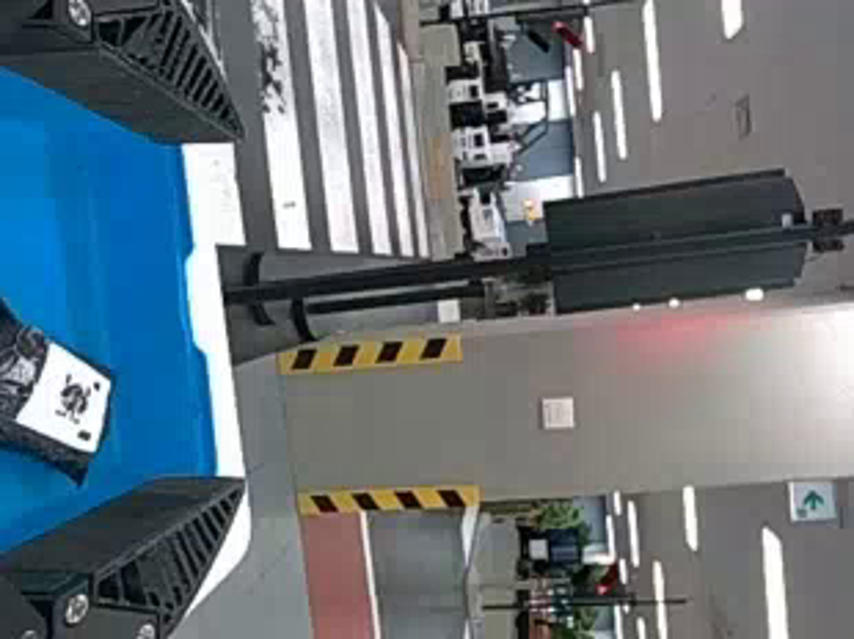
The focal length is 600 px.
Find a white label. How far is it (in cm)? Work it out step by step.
Position in the image: (64, 411)
Opposite edges: (54, 440), (87, 367)
Apparent span = sqrt((87 - 54)^2 + (440 - 367)^2) = 80 px
True span ≈ 5.5 cm
Depth = focal length * true span / apparent span = 600 * 5.5 / 80 = 41.2 cm
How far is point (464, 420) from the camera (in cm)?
249.6
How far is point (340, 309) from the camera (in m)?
2.950
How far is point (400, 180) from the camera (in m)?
5.416
